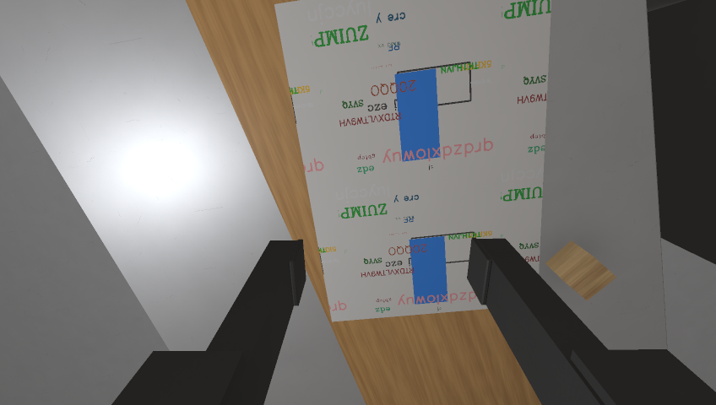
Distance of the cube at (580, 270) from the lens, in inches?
approximately 11.0 inches

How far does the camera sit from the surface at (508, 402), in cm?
approximately 36.8 centimeters

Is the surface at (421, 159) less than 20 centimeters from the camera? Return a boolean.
false

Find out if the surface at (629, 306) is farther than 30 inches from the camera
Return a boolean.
false

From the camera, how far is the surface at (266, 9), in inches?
approximately 10.0 inches

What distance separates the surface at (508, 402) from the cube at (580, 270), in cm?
approximately 19.1 centimeters

